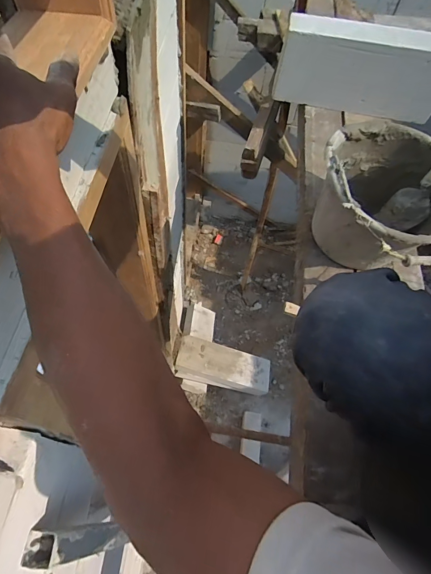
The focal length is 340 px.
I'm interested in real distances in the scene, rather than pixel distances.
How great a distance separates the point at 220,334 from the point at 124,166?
7.366ft

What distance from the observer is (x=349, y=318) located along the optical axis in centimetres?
28.5

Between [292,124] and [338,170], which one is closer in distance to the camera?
[338,170]

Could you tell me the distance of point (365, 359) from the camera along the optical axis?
27.4cm

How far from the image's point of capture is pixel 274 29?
1340mm

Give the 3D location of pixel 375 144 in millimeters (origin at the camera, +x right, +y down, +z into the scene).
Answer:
(344, -312, 749)

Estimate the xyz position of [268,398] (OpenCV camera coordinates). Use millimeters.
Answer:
(363, 773, 2532)

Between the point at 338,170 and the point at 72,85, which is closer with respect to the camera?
the point at 72,85

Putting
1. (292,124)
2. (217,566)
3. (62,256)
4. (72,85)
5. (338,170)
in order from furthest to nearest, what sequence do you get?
(292,124) > (338,170) > (72,85) > (62,256) > (217,566)

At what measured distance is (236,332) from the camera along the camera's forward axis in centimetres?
280.1

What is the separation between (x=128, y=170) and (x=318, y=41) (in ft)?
2.114

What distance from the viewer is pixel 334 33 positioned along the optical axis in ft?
2.973

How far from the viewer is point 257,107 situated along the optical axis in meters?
1.508

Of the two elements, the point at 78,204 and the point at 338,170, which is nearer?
the point at 78,204

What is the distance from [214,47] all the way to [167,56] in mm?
1138

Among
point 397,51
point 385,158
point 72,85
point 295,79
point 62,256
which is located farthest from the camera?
point 295,79

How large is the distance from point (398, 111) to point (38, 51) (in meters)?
1.032

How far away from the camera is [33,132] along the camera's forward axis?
9.72 inches

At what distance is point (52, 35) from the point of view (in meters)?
0.395

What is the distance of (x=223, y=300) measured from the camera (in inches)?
115.72

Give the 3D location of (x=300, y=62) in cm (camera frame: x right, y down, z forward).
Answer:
(23.5, -61.9, 92.0)

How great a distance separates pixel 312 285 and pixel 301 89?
62.8 cm

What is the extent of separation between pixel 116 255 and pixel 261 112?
29.98 inches
